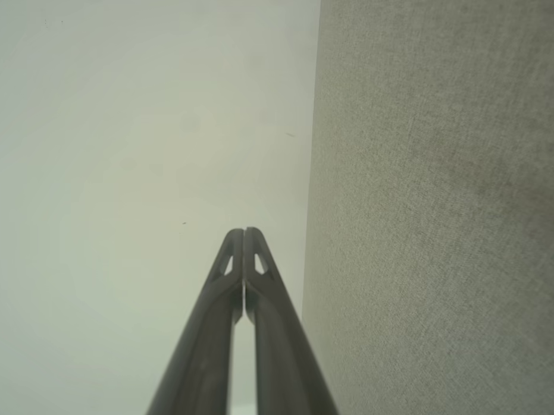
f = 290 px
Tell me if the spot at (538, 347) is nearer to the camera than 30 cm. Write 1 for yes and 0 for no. 1
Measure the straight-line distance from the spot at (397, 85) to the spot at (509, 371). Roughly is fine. ~18 cm.
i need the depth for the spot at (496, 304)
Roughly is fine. ~14 cm.
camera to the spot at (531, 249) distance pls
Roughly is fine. ~12 cm.
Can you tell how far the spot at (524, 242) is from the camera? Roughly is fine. ~12 cm.
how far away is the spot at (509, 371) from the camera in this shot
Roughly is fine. ~13 cm.
